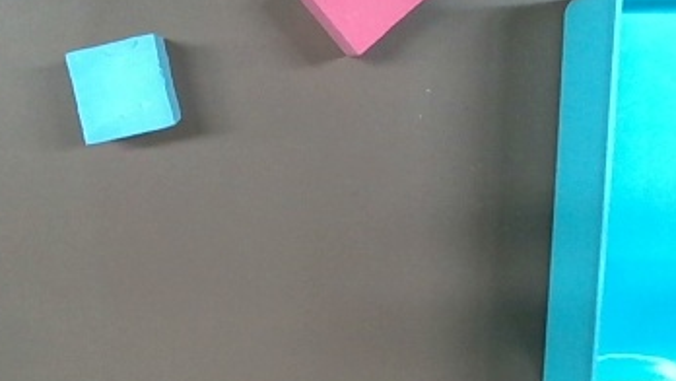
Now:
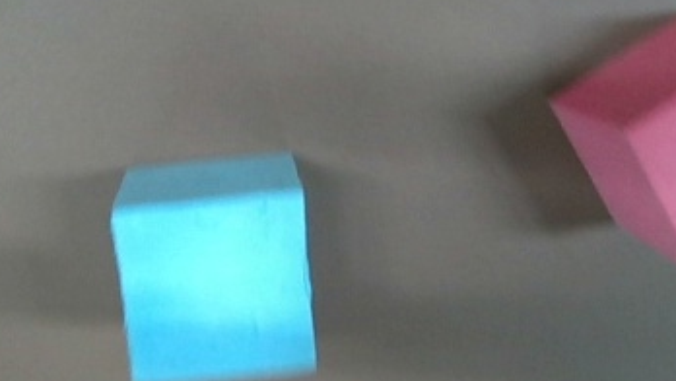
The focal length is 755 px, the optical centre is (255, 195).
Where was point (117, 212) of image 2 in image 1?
[68, 55]
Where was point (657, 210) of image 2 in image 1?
[330, 24]
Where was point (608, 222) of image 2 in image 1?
[343, 55]
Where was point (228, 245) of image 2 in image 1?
[122, 64]
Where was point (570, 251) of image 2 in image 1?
[325, 75]
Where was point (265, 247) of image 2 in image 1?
[139, 63]
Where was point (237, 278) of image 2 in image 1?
[129, 80]
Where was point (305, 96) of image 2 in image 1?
[167, 6]
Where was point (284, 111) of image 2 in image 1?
[157, 16]
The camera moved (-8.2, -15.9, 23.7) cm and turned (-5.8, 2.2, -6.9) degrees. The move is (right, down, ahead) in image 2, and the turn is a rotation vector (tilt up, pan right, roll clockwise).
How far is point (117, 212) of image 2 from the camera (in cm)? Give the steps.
Same point in image 1: (68, 55)
Lens distortion: small
Without the rotation = (68, 55) rotated by (5.8, -2.2, 6.9) degrees = (55, -52)
Shift in y = -52 - 212 = -264 px
Pixels from centre = -52 - 195 = -247 px
Depth = (focal length · move down - pixels from centre · move ahead) / shift = (755 · (-15.9) - (-247) · 23.7) / (-264) = (-12004.5 - (-5853.9)) / (-264) = -6150.6 / (-264) = 23.3 cm
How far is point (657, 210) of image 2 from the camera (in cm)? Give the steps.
Same point in image 1: (330, 24)
Lens distortion: small
Without the rotation = (330, 24) rotated by (5.8, -2.2, 6.9) degrees = (328, -49)
Shift in x = 328 - 657 = -329 px
Pixels from centre = 328 - 255 = 73 px
Depth = (focal length · move right - pixels from centre · move ahead) / shift = (755 · (-8.2) - 73 · 23.7) / (-329) = (-6191 - 1730.1) / (-329) = -7921.1 / (-329) = 24.1 cm
